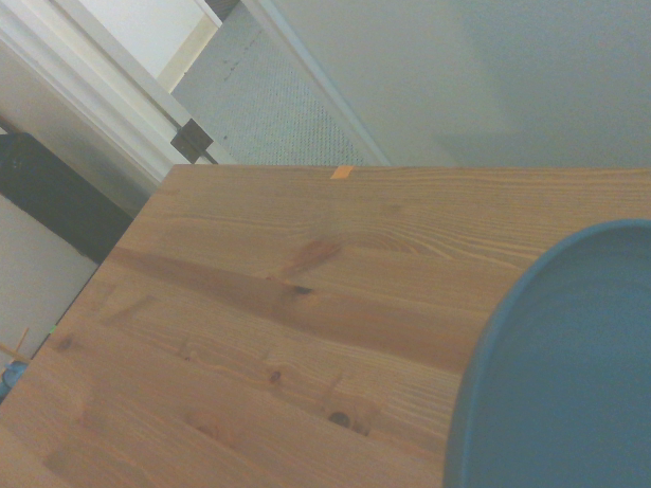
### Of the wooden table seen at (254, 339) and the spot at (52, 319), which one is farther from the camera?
spot at (52, 319)

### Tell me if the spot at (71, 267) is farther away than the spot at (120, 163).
yes

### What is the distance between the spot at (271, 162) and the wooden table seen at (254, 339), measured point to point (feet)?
6.0

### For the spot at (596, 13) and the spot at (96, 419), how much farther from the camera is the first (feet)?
0.3

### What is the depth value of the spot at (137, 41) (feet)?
10.2

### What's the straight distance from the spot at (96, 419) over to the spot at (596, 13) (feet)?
2.2

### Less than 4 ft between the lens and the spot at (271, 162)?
no

